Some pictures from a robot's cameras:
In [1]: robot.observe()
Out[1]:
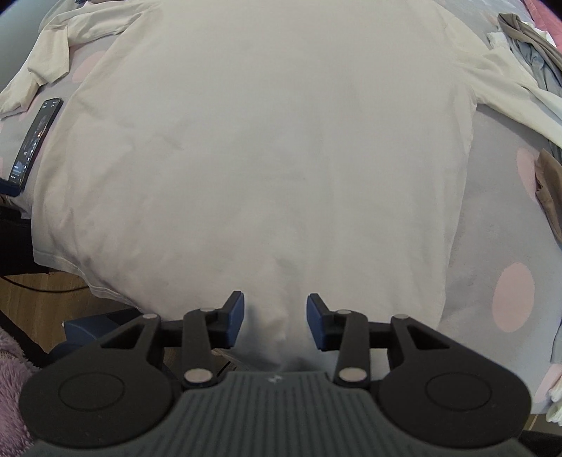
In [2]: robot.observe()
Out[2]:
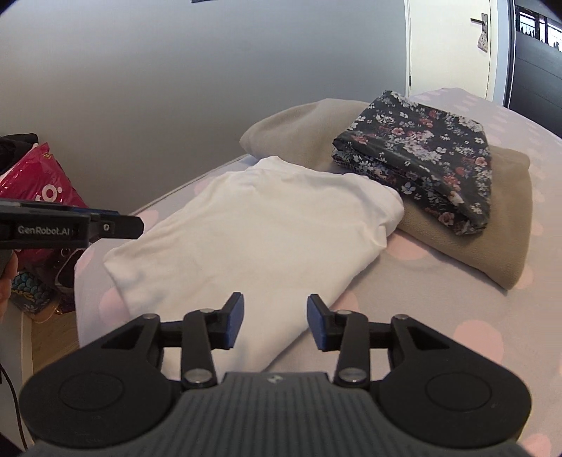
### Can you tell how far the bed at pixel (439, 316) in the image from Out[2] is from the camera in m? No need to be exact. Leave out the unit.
0.23

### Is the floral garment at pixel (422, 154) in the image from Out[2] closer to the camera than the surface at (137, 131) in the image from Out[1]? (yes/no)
no

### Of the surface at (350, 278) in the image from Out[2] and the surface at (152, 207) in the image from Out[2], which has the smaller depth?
surface at (350, 278) in the image from Out[2]

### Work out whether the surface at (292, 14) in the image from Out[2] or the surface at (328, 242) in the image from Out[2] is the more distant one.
surface at (292, 14) in the image from Out[2]

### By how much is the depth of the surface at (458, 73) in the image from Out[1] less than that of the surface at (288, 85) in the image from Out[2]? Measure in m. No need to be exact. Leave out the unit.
1.11

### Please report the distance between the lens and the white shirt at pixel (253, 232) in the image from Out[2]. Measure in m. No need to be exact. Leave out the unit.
0.29

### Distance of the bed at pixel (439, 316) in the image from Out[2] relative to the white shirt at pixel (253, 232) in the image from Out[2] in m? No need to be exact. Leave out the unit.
0.23

